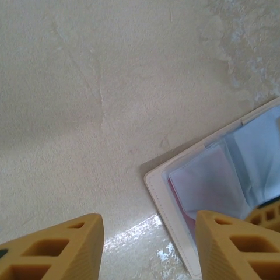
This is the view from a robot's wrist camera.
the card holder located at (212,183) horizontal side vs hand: Right.
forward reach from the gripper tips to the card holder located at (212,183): 9 centimetres.
